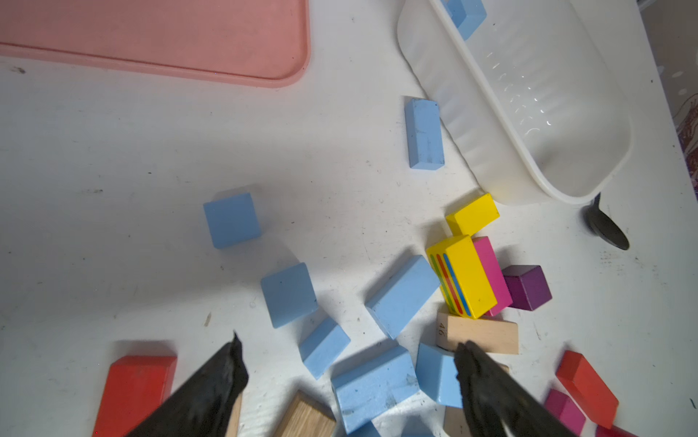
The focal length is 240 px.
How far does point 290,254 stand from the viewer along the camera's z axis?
186 millimetres

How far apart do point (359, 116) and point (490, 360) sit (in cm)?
19.7

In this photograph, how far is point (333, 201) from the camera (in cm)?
20.4

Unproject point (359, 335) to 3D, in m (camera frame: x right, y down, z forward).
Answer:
(0.009, 0.089, 0.191)

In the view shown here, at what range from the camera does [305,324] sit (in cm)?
18.1

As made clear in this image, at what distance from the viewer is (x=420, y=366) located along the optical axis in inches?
7.55

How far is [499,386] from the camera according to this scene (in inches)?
2.76

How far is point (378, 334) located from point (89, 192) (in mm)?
219

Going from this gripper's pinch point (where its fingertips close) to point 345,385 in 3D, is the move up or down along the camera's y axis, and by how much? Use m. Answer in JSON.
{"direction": "down", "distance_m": 0.060}

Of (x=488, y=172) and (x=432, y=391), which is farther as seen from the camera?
(x=488, y=172)

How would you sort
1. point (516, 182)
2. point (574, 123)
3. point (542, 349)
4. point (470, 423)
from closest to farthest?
point (470, 423) → point (516, 182) → point (542, 349) → point (574, 123)

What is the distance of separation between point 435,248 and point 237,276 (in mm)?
157

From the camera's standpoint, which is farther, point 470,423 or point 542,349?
point 542,349

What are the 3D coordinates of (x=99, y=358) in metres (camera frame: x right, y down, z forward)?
(-0.146, 0.080, 0.144)

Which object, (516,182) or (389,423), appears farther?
(516,182)

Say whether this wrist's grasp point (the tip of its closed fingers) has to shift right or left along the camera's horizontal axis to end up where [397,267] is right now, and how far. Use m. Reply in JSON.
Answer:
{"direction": "right", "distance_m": 0.043}

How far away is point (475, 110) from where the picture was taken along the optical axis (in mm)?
214

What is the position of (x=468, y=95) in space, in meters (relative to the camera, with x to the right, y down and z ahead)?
(0.105, -0.096, 0.212)

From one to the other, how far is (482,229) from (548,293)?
7.3 cm

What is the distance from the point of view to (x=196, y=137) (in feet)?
0.595

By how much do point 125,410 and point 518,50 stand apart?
456 mm

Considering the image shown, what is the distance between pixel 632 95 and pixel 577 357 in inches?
15.49

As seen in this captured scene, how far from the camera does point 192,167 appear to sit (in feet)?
0.580

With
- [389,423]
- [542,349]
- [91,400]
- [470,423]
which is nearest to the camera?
[470,423]

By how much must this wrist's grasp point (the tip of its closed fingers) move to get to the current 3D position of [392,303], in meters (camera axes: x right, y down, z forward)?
(0.035, 0.014, 0.092)

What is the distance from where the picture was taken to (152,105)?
6.94 inches

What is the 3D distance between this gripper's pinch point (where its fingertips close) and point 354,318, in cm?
10.0
